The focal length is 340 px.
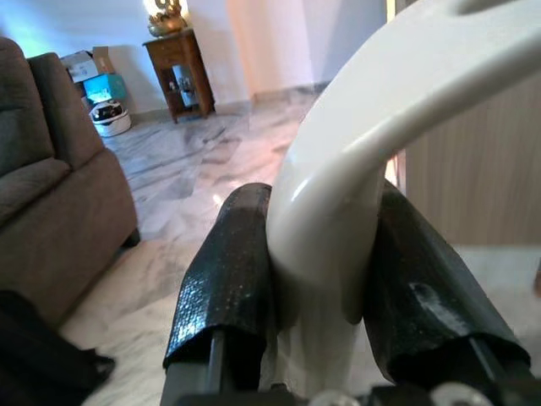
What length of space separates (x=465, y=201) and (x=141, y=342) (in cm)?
109.0

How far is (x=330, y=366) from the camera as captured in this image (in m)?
0.088

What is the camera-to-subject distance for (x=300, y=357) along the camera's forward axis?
8.5 centimetres

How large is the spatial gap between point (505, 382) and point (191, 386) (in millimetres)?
61

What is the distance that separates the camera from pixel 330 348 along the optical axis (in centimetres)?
8.2

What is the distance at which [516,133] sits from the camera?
89.6 centimetres

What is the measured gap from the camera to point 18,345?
87.1 centimetres

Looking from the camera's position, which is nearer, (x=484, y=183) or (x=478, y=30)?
(x=478, y=30)

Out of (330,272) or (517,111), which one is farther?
(517,111)

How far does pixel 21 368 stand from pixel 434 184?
1217 mm

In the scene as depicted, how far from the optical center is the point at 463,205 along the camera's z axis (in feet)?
3.400

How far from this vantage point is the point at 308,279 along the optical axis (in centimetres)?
6.4

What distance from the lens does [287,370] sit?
0.091 metres

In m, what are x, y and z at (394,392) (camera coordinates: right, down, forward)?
(0.026, 0.040, 0.071)

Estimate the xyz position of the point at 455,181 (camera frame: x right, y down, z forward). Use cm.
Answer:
(54.0, -4.8, 100.3)

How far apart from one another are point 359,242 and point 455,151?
103.4 cm

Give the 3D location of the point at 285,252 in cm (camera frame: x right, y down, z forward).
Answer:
(0.3, 1.0, 6.2)

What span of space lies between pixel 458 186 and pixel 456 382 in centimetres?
106.9

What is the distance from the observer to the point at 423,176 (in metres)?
1.017

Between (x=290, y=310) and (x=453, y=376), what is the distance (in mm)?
38

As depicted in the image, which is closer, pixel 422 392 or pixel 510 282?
pixel 422 392
